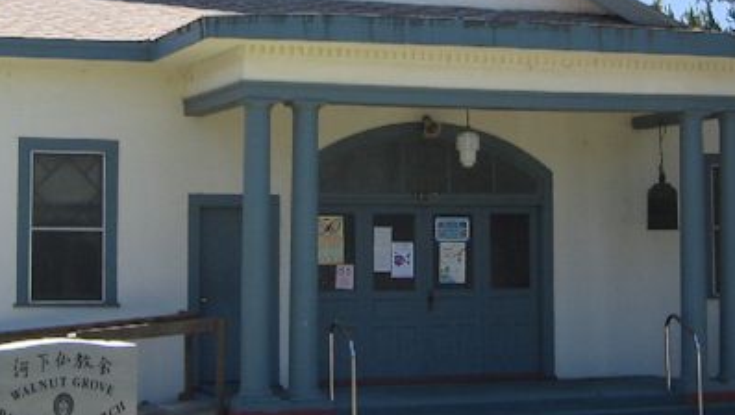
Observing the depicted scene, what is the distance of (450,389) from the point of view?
1600 cm

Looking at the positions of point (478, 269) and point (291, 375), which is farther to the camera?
point (478, 269)

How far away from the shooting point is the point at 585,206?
17636 millimetres

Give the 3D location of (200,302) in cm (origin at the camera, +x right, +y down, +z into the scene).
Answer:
(-175, 100, 1605)

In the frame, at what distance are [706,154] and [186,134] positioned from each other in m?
6.28

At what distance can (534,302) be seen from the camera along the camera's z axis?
17463 mm

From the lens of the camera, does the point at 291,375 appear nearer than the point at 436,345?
Yes

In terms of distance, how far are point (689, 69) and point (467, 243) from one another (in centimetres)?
323

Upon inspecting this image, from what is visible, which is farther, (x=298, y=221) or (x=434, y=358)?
(x=434, y=358)

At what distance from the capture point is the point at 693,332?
15.7 m

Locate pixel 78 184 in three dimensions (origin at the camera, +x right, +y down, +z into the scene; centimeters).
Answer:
(-295, -24, 1557)

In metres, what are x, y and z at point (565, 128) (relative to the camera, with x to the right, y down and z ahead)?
(2.29, -0.91, 17.56)

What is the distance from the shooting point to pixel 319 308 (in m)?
16.5

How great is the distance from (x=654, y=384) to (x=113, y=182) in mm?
6222

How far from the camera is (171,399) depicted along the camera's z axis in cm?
1586

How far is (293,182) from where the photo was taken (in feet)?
47.1

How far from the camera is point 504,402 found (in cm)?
1507

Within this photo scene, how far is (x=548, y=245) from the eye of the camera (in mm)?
17406

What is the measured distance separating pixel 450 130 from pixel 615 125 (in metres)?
2.13

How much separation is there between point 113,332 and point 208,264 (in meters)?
2.02

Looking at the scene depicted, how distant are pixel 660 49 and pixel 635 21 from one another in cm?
351
